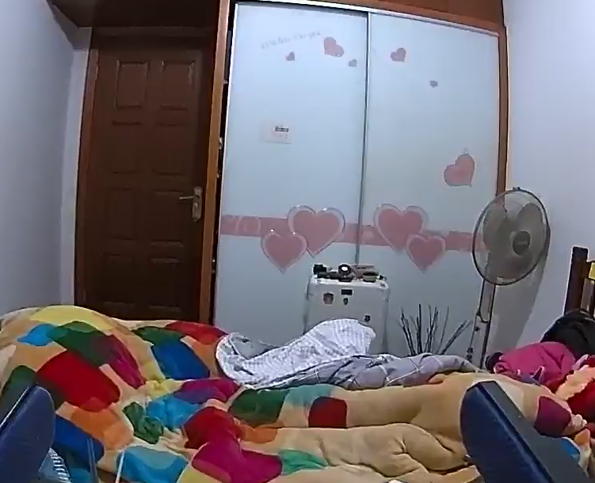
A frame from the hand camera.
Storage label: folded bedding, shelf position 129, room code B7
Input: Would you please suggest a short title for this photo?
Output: Bedroom with a Colourful Bed
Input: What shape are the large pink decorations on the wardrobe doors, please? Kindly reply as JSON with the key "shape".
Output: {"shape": "heart"}
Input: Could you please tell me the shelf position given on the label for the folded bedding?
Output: Shelf position 129
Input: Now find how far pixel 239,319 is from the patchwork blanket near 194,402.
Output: 1.42 m
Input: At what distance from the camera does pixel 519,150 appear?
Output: 2.34 m
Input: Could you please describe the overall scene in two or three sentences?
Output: This is a bedroom with a colourful bed cover spread out in the foreground and some lighter fabric lying on it. Behind the bed are a brown wooden door, a white sliding wardrobe with pink decorations, a pale suitcase with small items on top, and a standing fan. Two dark blue gripper fingers show at the lower edges of the view.
